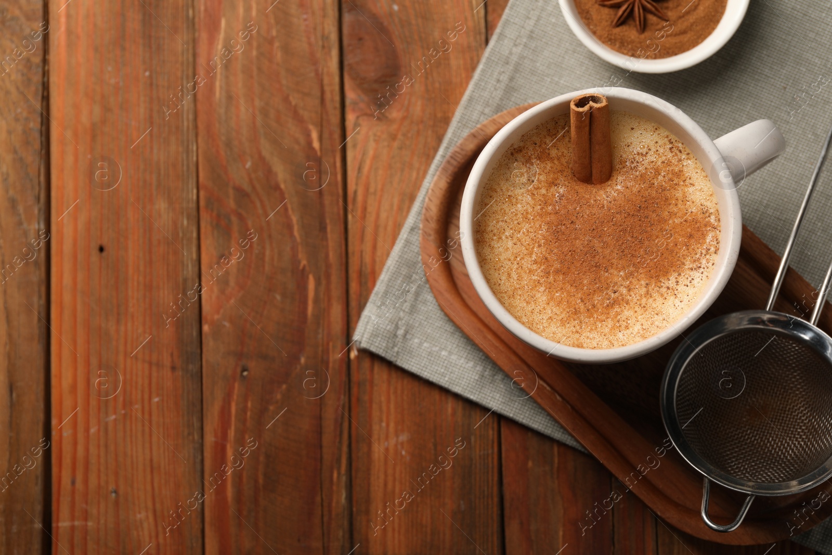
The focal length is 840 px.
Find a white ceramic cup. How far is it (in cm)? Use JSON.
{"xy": [709, 155], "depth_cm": 28.5}
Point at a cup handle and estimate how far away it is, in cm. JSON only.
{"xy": [747, 151], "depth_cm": 29.0}
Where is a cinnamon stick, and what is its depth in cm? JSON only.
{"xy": [590, 138], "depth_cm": 29.0}
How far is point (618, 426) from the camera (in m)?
0.343
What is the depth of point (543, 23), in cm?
37.1
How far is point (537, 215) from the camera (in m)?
0.300
